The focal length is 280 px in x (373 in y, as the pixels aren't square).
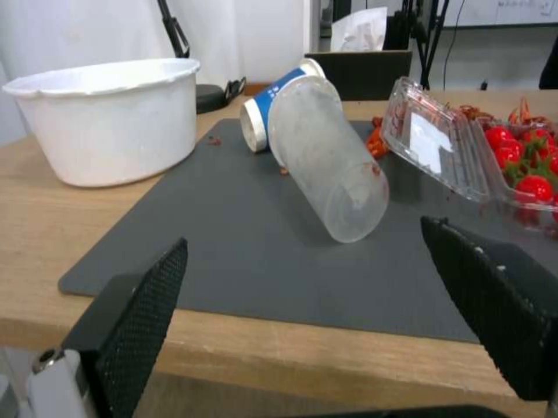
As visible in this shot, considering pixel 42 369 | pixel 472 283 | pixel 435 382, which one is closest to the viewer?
pixel 42 369

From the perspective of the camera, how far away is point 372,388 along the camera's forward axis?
0.502 feet

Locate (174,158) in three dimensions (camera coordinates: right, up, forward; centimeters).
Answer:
(-13.7, 5.5, 37.8)

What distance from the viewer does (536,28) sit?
86.95 inches

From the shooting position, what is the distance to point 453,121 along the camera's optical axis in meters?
0.383

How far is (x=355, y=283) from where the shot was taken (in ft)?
0.677

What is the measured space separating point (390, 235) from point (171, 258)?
20.0 cm

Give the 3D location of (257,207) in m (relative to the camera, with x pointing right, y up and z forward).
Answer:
(-0.021, 0.004, 0.293)

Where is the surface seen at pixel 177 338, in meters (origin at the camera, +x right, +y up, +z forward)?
(-0.063, -0.059, 0.177)

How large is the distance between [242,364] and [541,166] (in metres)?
0.334

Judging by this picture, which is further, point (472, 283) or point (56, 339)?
point (56, 339)

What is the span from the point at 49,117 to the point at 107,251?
146mm

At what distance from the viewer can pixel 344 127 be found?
0.256 m

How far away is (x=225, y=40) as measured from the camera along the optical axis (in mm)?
734

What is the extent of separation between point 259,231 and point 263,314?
8.3cm

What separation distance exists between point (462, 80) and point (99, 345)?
119.13 inches

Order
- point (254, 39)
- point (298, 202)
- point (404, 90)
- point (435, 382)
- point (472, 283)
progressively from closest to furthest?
point (472, 283) < point (435, 382) < point (298, 202) < point (404, 90) < point (254, 39)

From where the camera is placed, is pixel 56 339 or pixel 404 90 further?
pixel 404 90

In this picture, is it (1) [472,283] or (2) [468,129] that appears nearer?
(1) [472,283]

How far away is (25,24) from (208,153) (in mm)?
781

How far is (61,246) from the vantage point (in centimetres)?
25.9

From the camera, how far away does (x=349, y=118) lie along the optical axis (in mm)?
533

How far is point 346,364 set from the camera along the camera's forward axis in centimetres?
15.9
